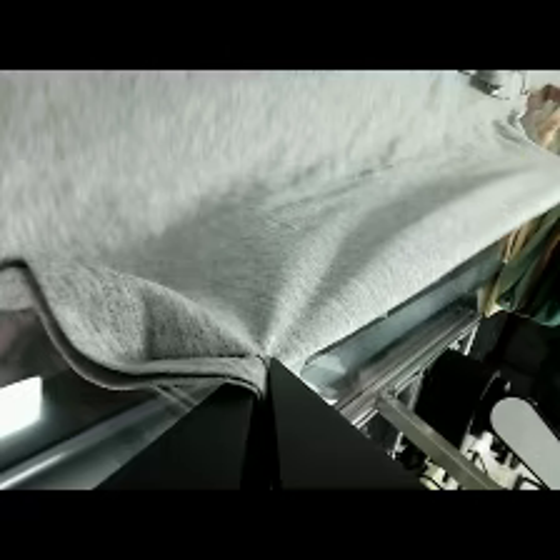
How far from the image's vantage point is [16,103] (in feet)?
0.660

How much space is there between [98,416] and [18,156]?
0.149 metres

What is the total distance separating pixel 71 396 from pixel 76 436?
0.028m

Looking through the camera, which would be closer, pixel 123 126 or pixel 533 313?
pixel 123 126

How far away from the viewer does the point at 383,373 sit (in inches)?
26.98

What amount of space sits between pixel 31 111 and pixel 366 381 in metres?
0.508

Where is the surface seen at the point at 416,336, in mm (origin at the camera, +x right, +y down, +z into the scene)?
(192, 58, 740)

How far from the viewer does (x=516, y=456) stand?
0.730 metres

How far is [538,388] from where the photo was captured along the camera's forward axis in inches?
63.94

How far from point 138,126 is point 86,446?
0.166 meters

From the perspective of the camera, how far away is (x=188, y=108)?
0.872 ft

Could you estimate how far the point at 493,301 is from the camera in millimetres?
998

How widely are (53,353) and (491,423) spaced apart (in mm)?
619

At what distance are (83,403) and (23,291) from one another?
8.6 centimetres

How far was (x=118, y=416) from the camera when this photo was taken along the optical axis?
321mm

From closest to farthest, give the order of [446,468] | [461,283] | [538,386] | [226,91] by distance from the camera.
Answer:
[226,91] → [446,468] → [461,283] → [538,386]

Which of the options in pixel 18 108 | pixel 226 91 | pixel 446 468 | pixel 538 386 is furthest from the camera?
pixel 538 386

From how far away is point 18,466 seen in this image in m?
0.276

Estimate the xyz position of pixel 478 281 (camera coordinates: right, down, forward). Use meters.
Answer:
(0.325, -0.012, 0.896)

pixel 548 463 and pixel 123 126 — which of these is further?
pixel 548 463

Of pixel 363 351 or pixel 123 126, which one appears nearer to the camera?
pixel 123 126

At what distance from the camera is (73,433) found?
0.300m

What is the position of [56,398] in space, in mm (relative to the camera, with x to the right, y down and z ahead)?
(-95, 51, 278)
